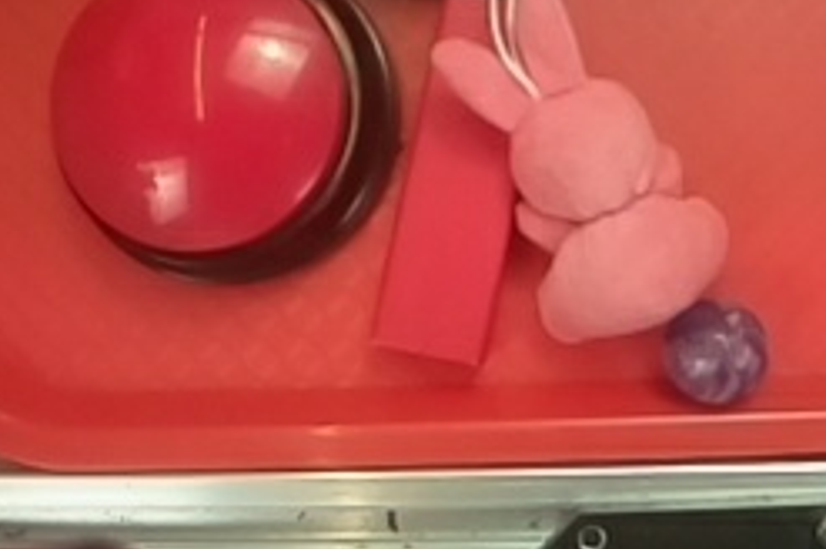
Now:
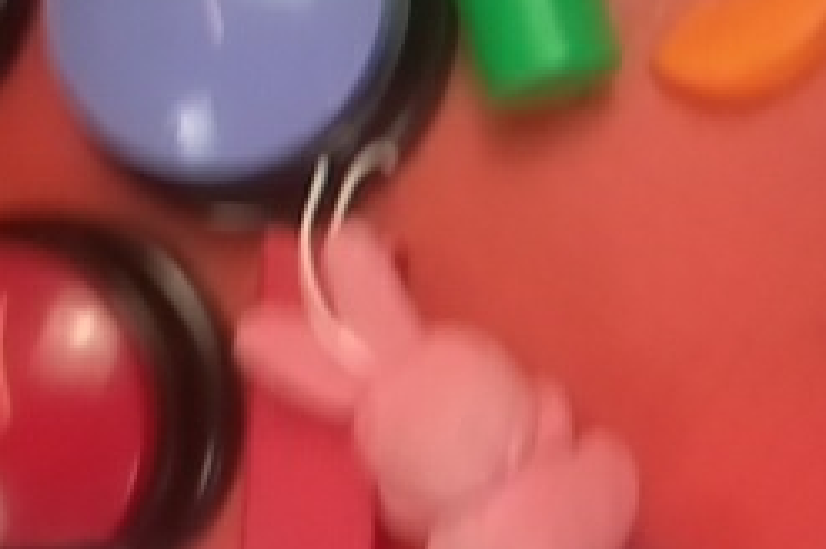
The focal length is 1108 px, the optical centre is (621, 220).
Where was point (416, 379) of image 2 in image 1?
[571, 113]
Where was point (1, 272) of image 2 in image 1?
out of view
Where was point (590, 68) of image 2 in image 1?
out of view
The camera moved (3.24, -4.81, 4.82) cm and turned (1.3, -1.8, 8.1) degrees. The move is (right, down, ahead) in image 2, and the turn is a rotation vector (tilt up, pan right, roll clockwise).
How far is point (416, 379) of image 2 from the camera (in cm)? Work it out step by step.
In image 1: (571, 113)
Lens distortion: small
With the camera's turn undone = (571, 113) rotated by (-1.3, 1.8, -8.1) degrees = (593, 144)
Shift in y = 144 - 379 = -235 px
Pixels from centre = 144 - 220 = -76 px
Depth = (focal length * move down - pixels from centre * move ahead) / shift = (1108 * (-4.81) - (-76) * 4.82) / (-235) = (-5329.48 - (-366.32)) / (-235) = -4963.16 / (-235) = 21.1 cm
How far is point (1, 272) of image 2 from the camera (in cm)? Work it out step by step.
In image 1: out of view, so can't triangulate
Estimated depth ~ 21.8 cm
